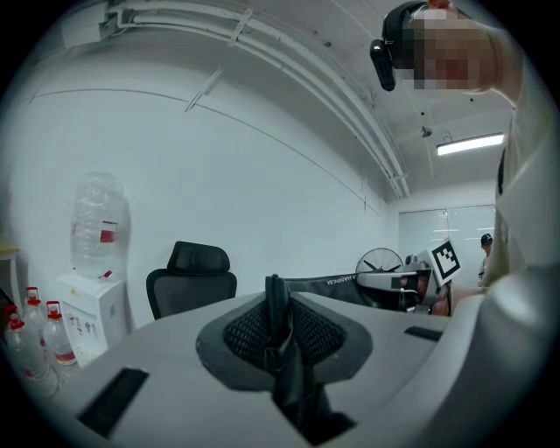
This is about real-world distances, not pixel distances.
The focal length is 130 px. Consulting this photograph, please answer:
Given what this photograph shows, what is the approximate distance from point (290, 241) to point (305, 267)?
0.31 meters

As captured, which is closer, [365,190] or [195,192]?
[195,192]

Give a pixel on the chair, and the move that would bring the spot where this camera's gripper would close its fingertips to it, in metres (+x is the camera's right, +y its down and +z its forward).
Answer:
[193,284], offset (-0.488, 0.283, 0.509)

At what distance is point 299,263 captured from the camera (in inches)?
46.70

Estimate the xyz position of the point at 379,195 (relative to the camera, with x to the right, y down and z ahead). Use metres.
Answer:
(2.230, -0.648, 2.539)

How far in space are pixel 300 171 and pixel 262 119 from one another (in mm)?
660

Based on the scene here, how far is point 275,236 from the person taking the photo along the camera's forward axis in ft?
3.52

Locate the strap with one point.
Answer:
(278, 307)

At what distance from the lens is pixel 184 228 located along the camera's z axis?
0.73m

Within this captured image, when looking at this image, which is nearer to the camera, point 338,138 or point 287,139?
point 287,139

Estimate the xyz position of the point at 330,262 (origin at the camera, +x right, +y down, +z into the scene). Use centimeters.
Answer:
(57.1, 44.3, 142.4)

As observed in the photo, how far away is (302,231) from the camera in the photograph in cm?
123.3

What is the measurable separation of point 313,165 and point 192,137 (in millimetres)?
1207

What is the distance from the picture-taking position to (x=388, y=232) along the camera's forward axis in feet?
8.47

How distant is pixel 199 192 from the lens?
795mm

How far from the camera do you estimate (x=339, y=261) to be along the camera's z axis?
151.4 centimetres

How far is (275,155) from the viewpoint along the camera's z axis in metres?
1.14

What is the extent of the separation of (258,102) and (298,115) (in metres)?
0.56

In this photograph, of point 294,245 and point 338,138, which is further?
point 338,138
